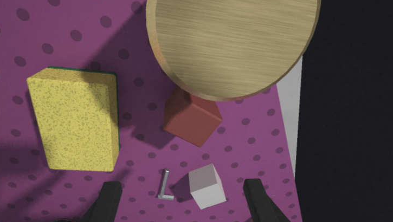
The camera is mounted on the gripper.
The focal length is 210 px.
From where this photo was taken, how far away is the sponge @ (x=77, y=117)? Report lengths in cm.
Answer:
17.9 cm, roughly.
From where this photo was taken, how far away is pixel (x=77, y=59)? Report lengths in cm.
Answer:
19.2 cm, roughly.
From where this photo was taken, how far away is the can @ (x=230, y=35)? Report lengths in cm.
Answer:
9.0 cm, roughly.
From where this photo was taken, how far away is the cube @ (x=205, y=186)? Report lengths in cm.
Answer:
24.0 cm, roughly.
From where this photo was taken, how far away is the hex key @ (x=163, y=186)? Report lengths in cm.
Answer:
27.1 cm, roughly.
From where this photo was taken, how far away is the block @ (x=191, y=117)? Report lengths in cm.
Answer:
17.2 cm, roughly.
